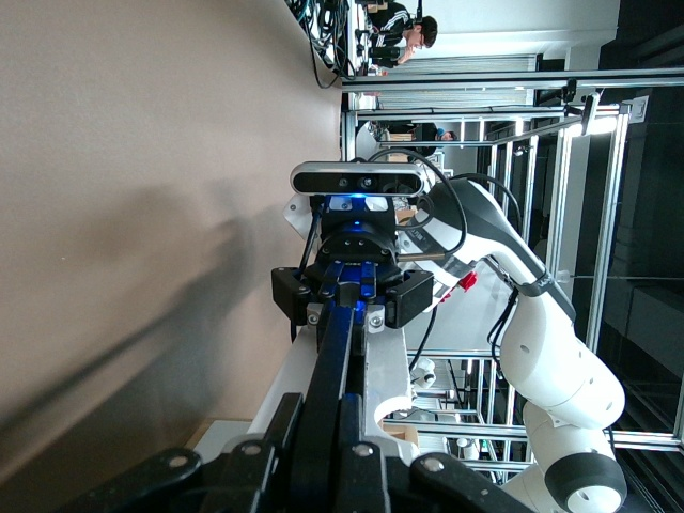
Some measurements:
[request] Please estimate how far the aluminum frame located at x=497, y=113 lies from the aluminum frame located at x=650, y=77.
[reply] Roughly 63.7 cm
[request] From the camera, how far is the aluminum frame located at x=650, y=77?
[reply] Roughly 115.2 cm
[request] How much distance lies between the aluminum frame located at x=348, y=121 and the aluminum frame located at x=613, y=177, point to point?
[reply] Roughly 115.4 cm
